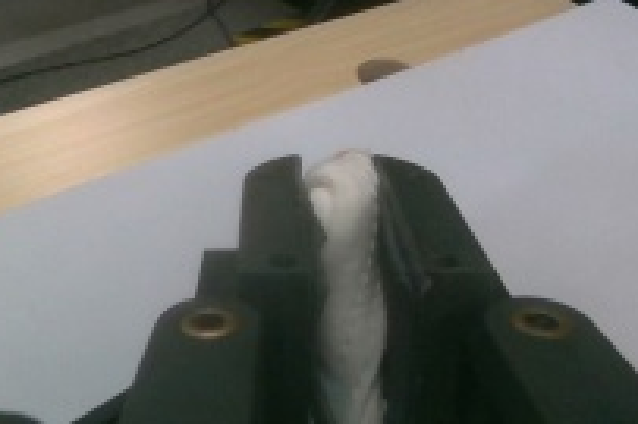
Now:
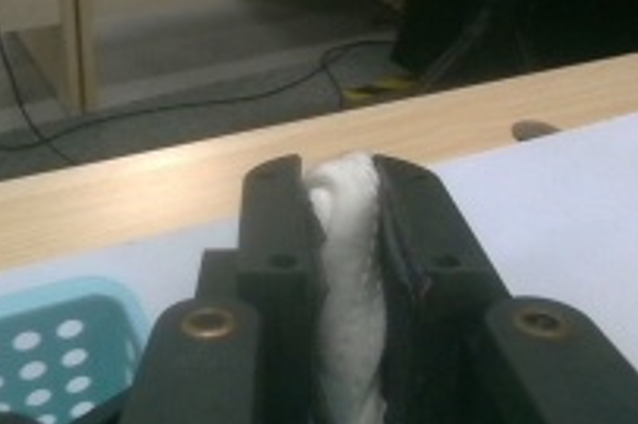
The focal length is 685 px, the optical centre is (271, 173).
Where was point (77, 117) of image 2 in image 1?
out of view
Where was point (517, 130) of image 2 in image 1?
[362, 71]
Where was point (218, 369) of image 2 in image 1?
on the gripper
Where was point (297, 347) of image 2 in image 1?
on the gripper
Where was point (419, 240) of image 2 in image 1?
on the gripper
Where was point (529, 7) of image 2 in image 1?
out of view
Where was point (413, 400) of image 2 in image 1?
on the gripper
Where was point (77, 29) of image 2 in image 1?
out of view
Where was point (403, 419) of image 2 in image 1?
on the gripper
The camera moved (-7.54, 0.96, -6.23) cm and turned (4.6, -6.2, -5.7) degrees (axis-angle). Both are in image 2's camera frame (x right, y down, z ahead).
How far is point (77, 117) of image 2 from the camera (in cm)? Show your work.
Match in image 1: out of view, so can't triangulate
Depth by eye: about 158.2 cm
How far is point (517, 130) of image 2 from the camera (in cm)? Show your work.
Match in image 1: (362, 71)
Lens distortion: small
Without the rotation = (362, 71) rotated by (-4.6, 6.2, 5.7) degrees = (445, 138)
Shift in x = 445 - 517 = -72 px
Pixels from centre = 445 - 271 = 174 px
Depth = (focal length * move right - pixels from centre * move ahead) / shift = (685 * (-7.54) - 174 * (-6.23)) / (-72) = (-5164.9 - (-1084.02)) / (-72) = -4080.88 / (-72) = 56.7 cm
